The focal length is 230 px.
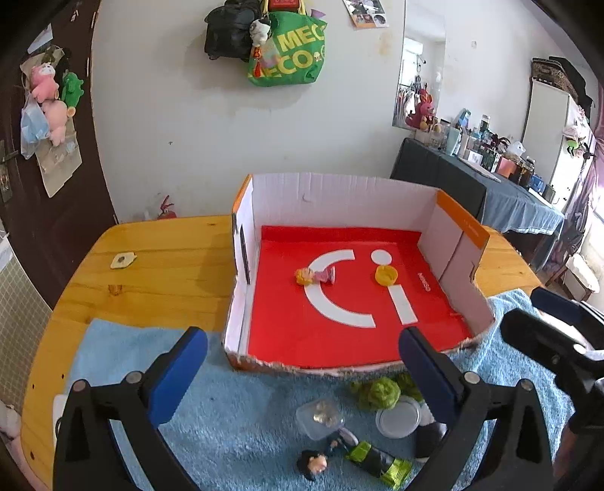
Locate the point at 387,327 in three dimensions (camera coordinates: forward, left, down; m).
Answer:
(0.238, -0.094, 0.073)

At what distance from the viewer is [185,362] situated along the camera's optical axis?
79mm

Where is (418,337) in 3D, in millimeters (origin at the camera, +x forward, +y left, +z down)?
(89, -51, 33)

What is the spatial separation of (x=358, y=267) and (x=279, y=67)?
944mm

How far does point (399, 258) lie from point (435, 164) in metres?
0.871

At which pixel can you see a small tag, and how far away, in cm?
(123, 261), 30.3 cm

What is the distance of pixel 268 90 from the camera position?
0.891m

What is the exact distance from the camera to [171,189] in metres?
1.157

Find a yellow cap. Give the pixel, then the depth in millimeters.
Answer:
(386, 275), 295 millimeters

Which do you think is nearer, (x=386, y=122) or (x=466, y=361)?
(x=466, y=361)

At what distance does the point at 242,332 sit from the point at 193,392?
8.2 cm

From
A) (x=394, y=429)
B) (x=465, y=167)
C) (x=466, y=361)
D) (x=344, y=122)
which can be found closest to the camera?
(x=394, y=429)

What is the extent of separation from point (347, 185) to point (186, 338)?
27.5 centimetres

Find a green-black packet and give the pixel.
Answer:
(374, 459)

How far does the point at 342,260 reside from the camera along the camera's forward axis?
1.059 feet

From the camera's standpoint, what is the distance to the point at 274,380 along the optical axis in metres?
0.188

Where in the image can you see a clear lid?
(398,417)

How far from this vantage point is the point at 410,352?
9.0 centimetres

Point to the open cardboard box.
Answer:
(247, 264)

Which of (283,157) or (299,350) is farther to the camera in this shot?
(283,157)

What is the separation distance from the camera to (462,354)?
197mm

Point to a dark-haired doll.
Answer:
(315,463)

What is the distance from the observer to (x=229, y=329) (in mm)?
185
